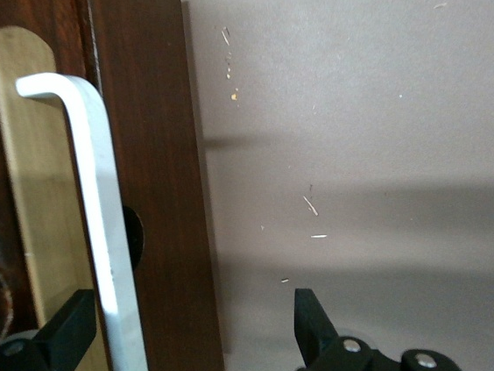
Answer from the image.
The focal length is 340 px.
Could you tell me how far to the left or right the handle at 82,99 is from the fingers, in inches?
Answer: Left by 1.5 in.
